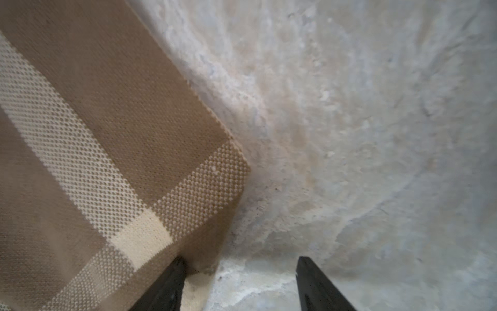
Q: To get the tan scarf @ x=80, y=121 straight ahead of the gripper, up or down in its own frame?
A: Up
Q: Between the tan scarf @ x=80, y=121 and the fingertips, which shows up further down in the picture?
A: The fingertips
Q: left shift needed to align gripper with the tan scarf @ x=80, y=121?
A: Yes
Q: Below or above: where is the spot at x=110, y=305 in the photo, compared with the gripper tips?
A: Below
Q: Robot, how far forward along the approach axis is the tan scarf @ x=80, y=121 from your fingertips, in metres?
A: 0.022 metres
